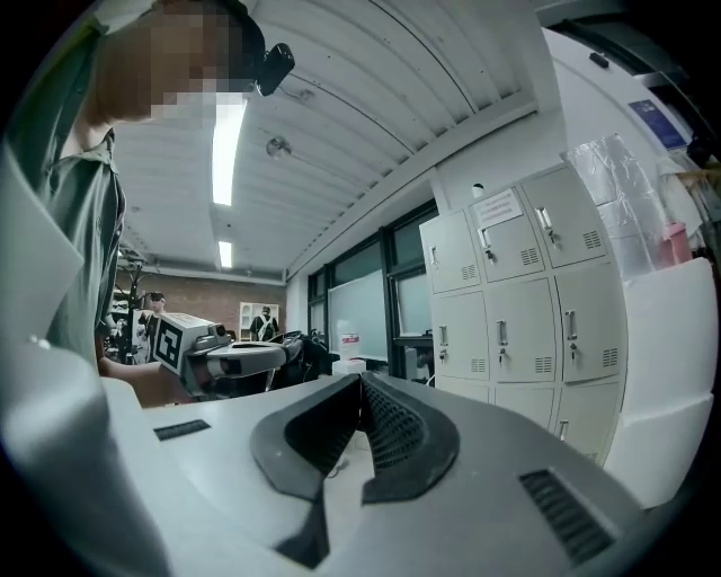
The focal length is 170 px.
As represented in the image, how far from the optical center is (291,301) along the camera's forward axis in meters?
4.346

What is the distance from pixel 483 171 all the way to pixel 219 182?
2.290 m

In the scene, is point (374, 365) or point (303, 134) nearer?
point (303, 134)

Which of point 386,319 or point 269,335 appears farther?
point 269,335

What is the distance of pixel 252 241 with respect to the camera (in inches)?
114.61

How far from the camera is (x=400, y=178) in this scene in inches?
65.00

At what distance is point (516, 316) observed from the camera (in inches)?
22.35

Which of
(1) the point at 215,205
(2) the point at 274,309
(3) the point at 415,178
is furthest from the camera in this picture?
(2) the point at 274,309

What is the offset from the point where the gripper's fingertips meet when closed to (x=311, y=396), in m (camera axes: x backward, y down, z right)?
(0.034, -0.002, -0.017)

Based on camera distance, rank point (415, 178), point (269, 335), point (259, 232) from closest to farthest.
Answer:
point (415, 178) → point (259, 232) → point (269, 335)

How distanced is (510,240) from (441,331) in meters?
0.562

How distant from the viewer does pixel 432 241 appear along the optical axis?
0.937 meters

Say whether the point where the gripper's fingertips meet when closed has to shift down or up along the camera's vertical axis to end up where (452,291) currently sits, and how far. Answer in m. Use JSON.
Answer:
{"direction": "up", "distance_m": 0.045}

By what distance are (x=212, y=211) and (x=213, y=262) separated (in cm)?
224.4

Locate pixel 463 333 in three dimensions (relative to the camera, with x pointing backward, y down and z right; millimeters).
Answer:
(-750, 212, 499)

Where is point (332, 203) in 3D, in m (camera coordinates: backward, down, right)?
(-2.205, -1.205, -0.402)

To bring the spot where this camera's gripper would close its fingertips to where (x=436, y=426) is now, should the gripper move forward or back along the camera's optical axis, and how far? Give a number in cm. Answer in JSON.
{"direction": "back", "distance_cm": 6.0}

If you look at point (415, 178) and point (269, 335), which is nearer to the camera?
point (415, 178)

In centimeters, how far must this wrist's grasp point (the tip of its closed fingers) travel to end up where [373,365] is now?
250.7

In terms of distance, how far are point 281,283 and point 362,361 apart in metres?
3.621

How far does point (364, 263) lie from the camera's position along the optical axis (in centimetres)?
276.7

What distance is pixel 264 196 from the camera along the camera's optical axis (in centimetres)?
187.7

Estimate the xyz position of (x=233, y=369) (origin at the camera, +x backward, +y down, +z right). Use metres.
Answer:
(-0.175, 0.101, -0.162)

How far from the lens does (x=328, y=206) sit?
89.07 inches

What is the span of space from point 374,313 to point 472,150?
7.166 feet

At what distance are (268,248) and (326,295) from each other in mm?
1591

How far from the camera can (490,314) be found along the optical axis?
65.8 centimetres
